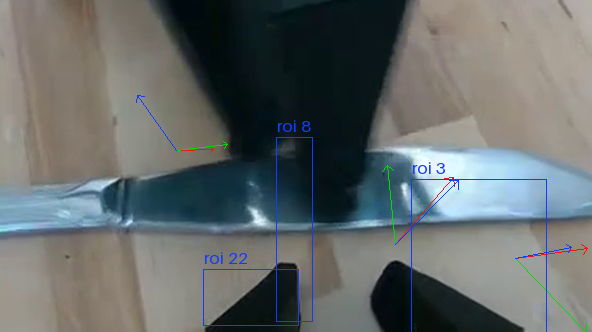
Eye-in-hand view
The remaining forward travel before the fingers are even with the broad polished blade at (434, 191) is 8 millimeters.
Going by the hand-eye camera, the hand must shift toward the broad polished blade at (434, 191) up.
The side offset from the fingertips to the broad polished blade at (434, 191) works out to 17 millimeters to the right.
